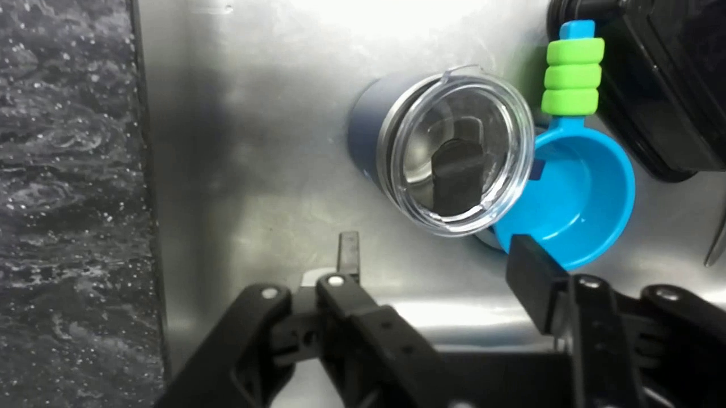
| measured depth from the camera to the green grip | 11 inches |
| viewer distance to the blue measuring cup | 14 inches |
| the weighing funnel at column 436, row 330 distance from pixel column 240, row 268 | no weighing funnel in this image |
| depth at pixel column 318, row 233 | 13 inches |
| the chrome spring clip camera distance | not in the image |
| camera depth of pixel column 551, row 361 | 4 inches |
